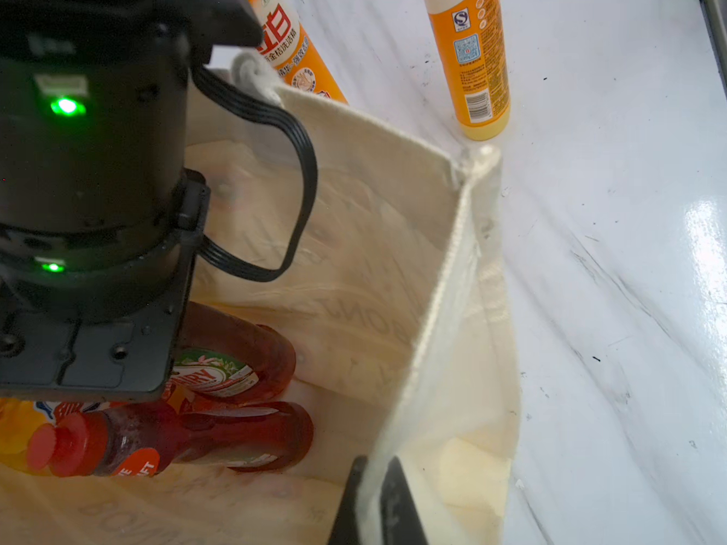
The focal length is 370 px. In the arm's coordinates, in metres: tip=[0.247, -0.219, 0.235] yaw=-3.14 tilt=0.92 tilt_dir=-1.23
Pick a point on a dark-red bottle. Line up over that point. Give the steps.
Dark-red bottle: pixel (126, 439)
Spot straight below the gripper: (493, 444)
Gap right in the image ≈ -0.177 m
Gap up in the image ≈ 0.005 m
Image right, in the arm's axes = (cos(yaw), sin(yaw)) = (cos(-3.14), sin(-3.14)) = (-1.000, -0.002)
Image up, in the arm's axes = (-sin(yaw), cos(yaw)) = (0.002, -1.000)
Move = gap right * image right + gap up * image up = -0.177 * (-1.000, -0.002) + 0.005 * (0.002, -1.000) = (0.177, -0.005) m
Target = tip + move = (0.247, -0.219) + (0.177, -0.005) = (0.424, -0.224) m
Distance to move = sqrt(0.177^2 + (-0.005)^2) = 0.177 m
Lined up already (within 0.02 m)? 0.177 >= 0.02, so no
